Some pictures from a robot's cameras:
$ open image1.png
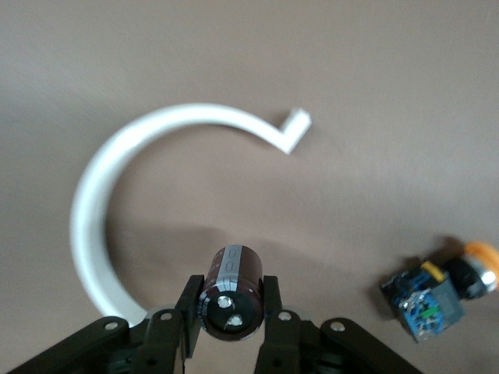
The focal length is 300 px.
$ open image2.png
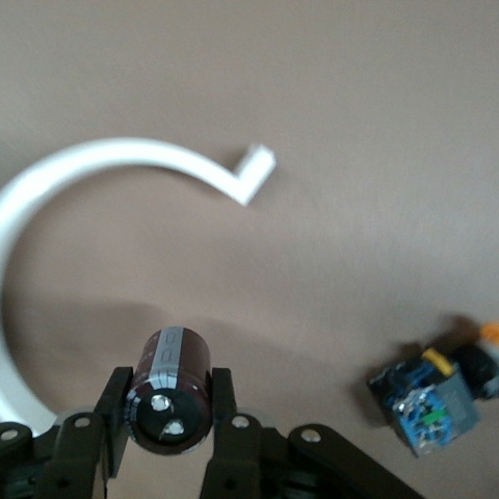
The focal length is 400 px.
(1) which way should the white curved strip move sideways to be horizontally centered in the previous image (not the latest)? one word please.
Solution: right
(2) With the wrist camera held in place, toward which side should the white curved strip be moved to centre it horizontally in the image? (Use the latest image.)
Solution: right
